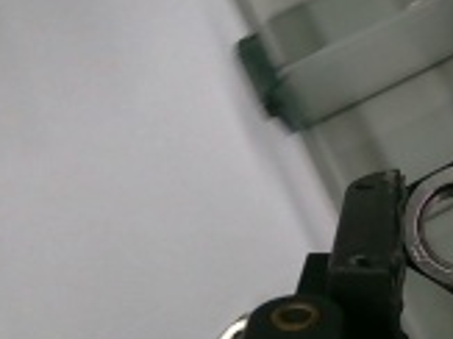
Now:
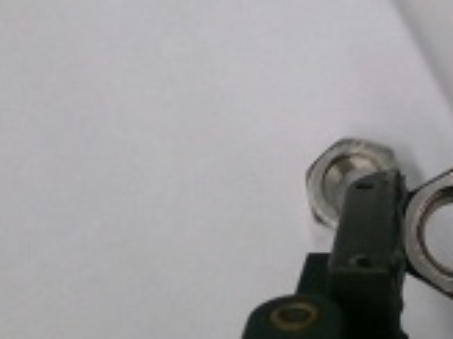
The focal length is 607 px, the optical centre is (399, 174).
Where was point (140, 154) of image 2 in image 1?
[93, 315]
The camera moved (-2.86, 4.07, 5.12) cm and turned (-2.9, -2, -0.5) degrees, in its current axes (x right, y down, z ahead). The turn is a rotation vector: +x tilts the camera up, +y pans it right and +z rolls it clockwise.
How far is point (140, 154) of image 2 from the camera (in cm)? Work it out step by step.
In image 1: (93, 315)
Lens distortion: small
Without the rotation = (93, 315) rotated by (2.9, 2, 0.5) degrees = (121, 278)
Parallax in y = 278 - 154 = 124 px
Pixels from centre = 278 - 174 = 104 px
Depth = (focal length * move down - pixels from centre * move ahead) / parallax = (607 * 4.07 - 104 * 5.12) / 124 = (2470.49 - 532.48) / 124 = 1938.01 / 124 = 15.6 cm
